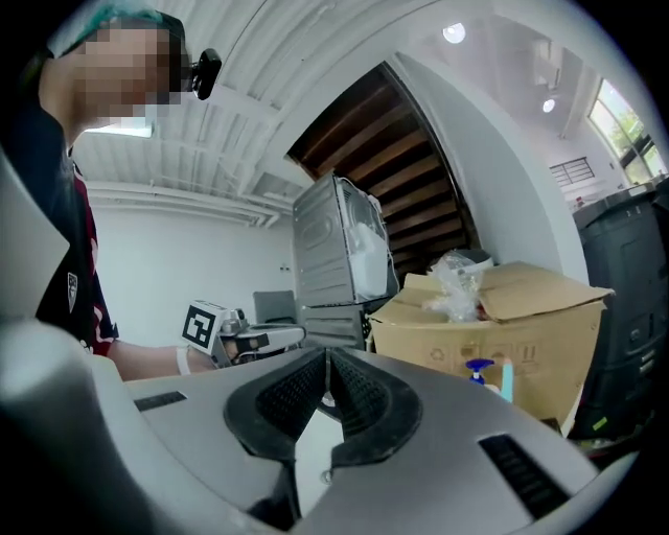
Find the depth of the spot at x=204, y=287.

175.7cm

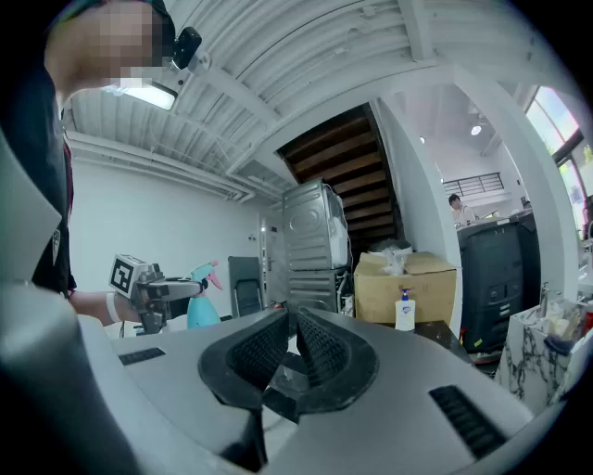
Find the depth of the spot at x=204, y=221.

209.4cm

